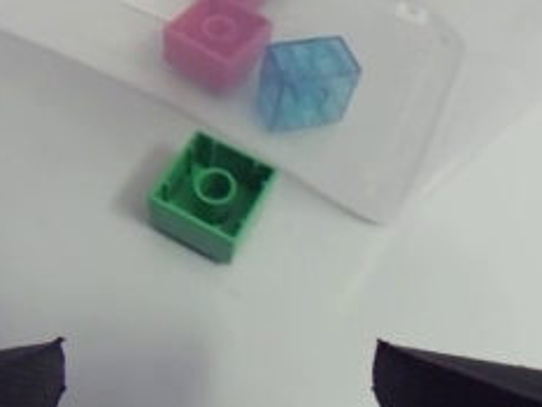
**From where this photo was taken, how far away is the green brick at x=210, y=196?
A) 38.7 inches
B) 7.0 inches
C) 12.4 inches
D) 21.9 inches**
B)

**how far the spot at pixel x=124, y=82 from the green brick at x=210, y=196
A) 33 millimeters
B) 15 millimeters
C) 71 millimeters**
C)

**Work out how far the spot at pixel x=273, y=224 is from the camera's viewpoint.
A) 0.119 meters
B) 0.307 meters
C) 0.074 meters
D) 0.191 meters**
D)

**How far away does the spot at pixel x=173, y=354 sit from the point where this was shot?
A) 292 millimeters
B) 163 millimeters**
B)

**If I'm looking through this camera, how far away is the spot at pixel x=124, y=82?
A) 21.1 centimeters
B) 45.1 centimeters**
A)

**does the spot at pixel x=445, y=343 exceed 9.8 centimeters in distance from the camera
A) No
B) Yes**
B)

